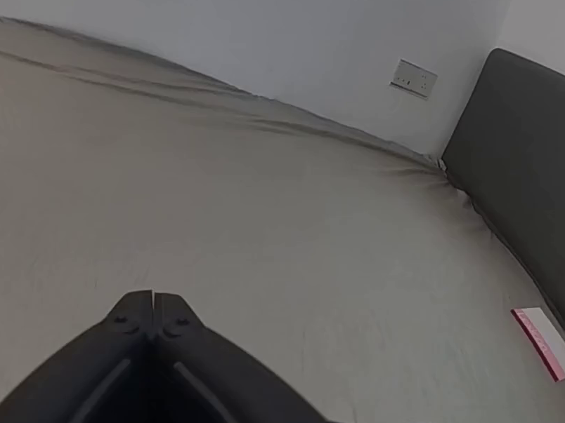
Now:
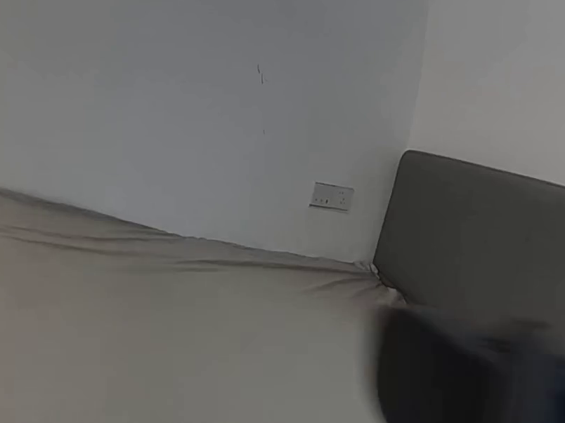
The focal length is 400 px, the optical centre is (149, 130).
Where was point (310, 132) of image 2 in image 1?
[403, 5]
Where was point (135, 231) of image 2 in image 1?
[205, 84]
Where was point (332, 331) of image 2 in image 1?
[413, 223]
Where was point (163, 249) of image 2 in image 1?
[236, 106]
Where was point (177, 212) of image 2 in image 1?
[251, 69]
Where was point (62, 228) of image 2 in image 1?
[127, 72]
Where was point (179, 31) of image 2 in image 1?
out of view
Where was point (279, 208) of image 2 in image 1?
[358, 81]
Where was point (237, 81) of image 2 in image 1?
out of view
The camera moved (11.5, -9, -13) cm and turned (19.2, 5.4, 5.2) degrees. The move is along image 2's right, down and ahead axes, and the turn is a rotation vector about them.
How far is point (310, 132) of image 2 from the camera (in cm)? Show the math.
Same point in image 1: (403, 5)
Lens distortion: too large to triangulate
Depth by eye ≈ 143.8 cm
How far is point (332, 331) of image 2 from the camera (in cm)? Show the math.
Same point in image 1: (413, 223)
Lens distortion: too large to triangulate
Depth by eye ≈ 89.3 cm
